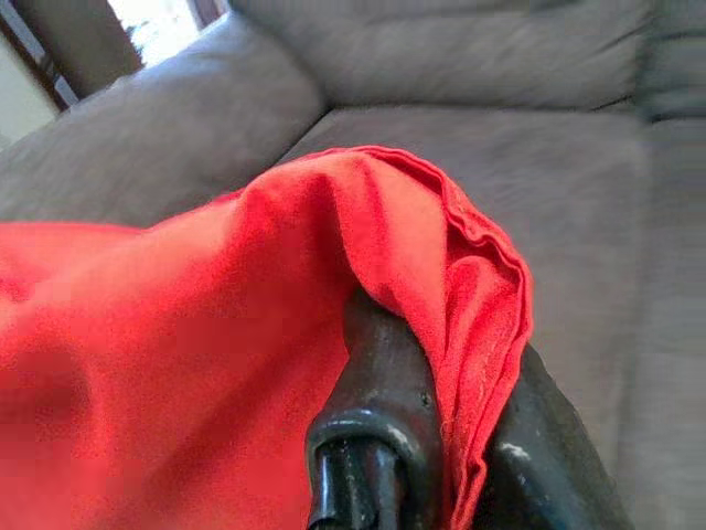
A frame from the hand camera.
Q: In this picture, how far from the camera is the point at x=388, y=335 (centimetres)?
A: About 6.3 cm.
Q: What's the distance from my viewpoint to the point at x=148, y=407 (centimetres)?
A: That's 9.2 cm.
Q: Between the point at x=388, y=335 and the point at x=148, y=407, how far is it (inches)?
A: Straight line: 2.3 in.
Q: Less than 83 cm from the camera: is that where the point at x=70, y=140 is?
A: yes
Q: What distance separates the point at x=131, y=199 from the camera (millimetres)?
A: The point at x=131, y=199 sits about 497 mm away.
